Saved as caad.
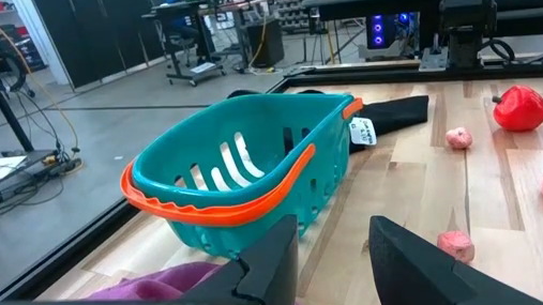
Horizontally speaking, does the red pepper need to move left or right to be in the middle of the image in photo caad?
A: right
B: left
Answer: B
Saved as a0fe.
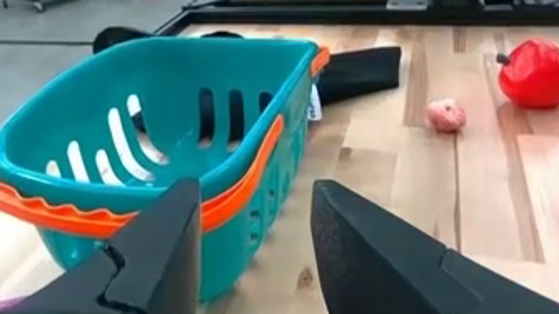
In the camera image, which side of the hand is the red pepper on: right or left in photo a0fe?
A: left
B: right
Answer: B
